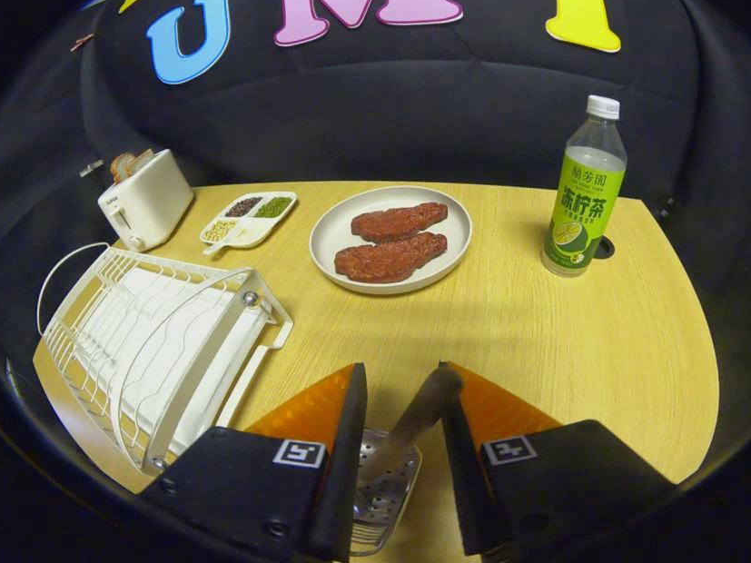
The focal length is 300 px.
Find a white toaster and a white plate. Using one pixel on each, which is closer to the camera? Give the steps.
White toaster: at (160, 202), depth ≈ 42.8 cm
White plate: at (333, 237), depth ≈ 37.7 cm
Depths: 37.7 < 42.8
Closer to the camera: white plate
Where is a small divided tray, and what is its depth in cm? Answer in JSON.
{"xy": [248, 230], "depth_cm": 41.3}
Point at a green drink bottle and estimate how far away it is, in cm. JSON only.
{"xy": [596, 153], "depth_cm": 19.9}
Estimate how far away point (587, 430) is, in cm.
6.0
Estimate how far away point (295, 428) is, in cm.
7.9
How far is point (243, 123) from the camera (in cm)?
53.0
